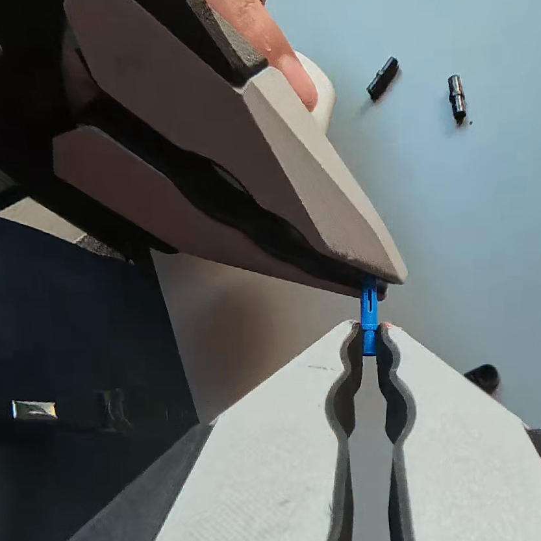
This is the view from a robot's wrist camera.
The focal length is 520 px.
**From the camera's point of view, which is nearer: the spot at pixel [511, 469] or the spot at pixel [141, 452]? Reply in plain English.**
The spot at pixel [511, 469] is nearer.

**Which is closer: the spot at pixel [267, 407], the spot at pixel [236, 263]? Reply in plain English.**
Should be the spot at pixel [267, 407].

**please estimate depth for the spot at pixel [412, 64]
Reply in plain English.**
That's 0.227 meters.

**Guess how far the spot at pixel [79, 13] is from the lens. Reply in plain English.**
About 0.139 meters from the camera.

